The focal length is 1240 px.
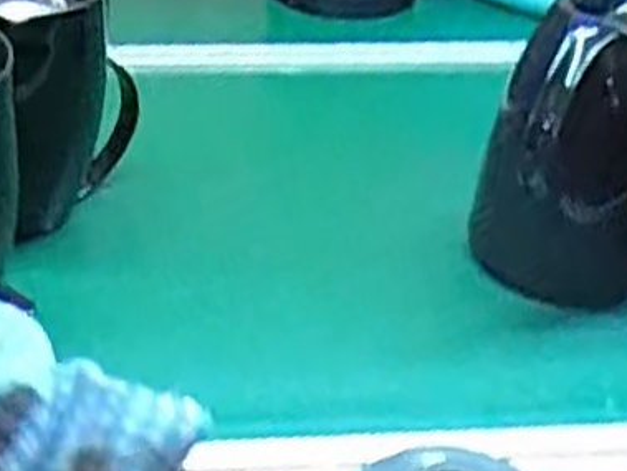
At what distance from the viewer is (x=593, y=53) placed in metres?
0.818

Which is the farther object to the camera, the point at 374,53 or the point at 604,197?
the point at 374,53

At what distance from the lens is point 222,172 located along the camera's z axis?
1.117 m

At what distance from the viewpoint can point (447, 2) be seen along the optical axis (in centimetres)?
139.3

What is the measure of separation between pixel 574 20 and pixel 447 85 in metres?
0.451

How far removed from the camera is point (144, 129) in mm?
1000

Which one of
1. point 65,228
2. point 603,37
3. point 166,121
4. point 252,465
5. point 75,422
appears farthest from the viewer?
point 166,121

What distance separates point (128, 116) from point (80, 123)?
0.081 metres

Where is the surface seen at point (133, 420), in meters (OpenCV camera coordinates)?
(-0.045, 0.046, 0.304)

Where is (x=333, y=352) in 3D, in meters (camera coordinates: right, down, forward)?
(0.020, 0.121, 1.284)

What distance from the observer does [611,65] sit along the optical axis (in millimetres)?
838

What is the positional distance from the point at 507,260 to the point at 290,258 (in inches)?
14.10

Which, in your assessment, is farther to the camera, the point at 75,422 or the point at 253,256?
the point at 253,256

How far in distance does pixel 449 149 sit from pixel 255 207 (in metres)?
0.262

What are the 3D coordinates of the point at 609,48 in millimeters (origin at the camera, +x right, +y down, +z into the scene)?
(192, -122, 829)

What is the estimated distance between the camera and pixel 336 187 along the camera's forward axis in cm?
126.5

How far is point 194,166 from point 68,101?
8.77 inches

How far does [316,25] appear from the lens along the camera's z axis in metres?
1.353

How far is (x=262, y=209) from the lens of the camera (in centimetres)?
118.0

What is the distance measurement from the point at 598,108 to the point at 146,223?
36.9cm

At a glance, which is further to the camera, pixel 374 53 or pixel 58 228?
pixel 374 53

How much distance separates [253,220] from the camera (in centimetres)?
116.5

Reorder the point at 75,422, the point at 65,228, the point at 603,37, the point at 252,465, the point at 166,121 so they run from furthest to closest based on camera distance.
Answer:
the point at 166,121, the point at 65,228, the point at 603,37, the point at 252,465, the point at 75,422
